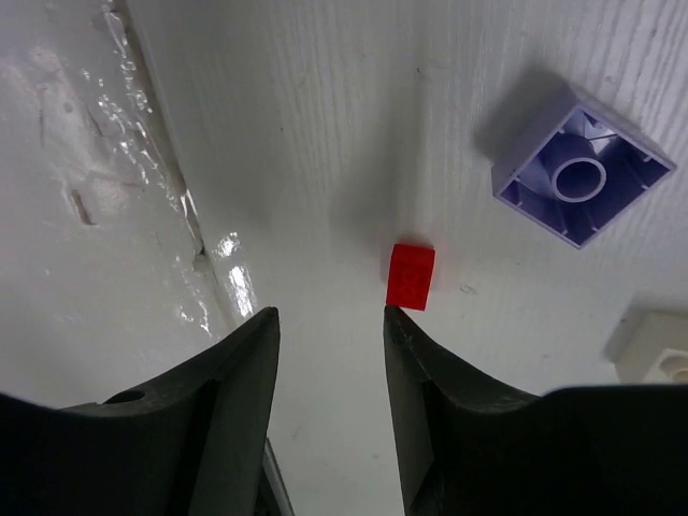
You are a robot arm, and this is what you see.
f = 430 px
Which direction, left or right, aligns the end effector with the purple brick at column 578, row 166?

right

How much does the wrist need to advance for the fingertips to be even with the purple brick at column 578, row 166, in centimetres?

1.4 centimetres

